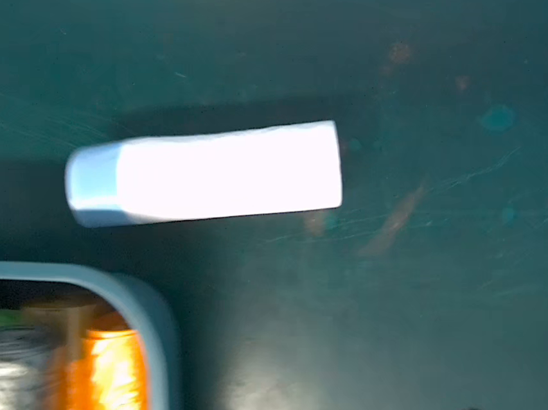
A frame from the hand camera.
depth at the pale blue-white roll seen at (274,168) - 23 cm
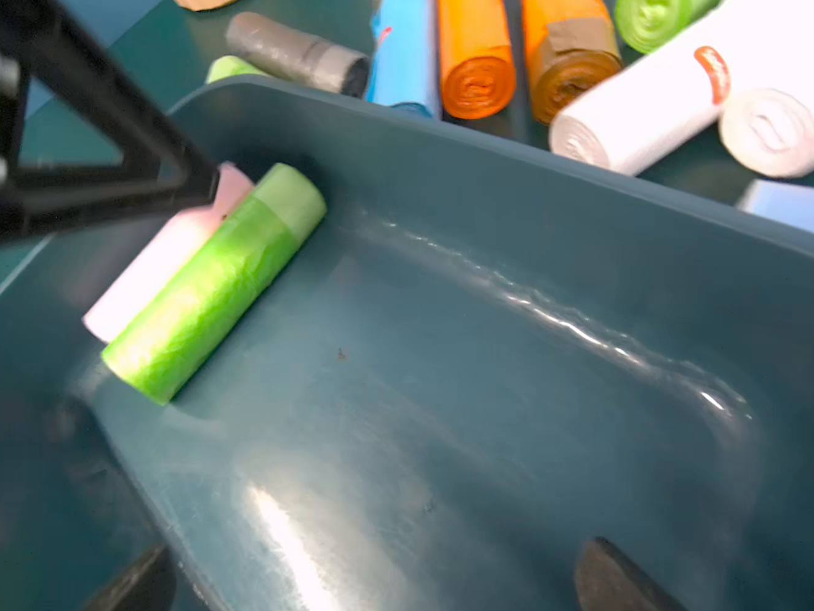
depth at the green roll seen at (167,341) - 23 cm
